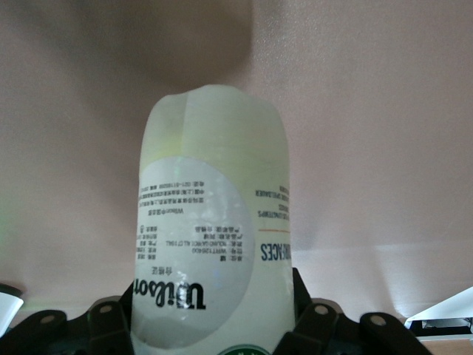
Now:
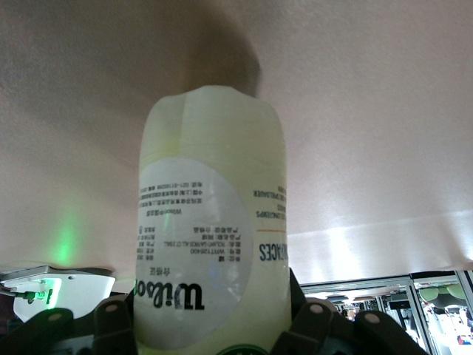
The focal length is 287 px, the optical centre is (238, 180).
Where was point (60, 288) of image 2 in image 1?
out of view
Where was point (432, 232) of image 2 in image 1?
[365, 271]
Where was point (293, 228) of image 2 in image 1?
hidden
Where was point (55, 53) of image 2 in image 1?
out of view
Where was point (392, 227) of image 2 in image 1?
[329, 258]
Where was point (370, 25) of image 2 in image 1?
out of view
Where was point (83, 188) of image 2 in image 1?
[10, 150]
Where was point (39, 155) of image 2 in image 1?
out of view
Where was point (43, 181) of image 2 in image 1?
out of view
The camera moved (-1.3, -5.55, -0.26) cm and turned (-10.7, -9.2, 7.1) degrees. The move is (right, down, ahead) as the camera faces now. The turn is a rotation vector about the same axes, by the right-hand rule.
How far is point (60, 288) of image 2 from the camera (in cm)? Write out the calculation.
Match in image 1: out of view, so can't triangulate
Estimated depth ~ 55.5 cm
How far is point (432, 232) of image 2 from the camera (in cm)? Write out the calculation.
Match in image 1: (365, 271)
Lens distortion: small
Without the rotation = (365, 271) rotated by (10.7, 9.2, -7.1) degrees = (427, 200)
Shift in y = 200 - 232 = -32 px
Pixels from centre = 200 - 180 = 20 px
Depth = (focal length * move down - pixels from centre * move ahead) / shift = (287 * (-5.55) - 20 * (-0.26)) / (-32) = (-1592.85 - (-5.2)) / (-32) = -1587.65 / (-32) = 49.6 cm
